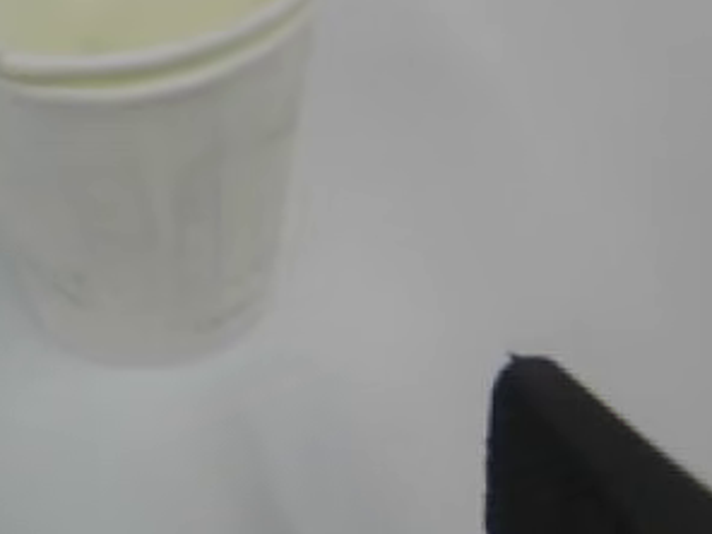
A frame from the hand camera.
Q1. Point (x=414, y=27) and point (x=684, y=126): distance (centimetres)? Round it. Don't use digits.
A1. seven centimetres

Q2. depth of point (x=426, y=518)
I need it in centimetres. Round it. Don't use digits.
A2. twenty-two centimetres

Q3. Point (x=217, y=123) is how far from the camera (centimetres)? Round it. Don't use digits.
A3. nineteen centimetres

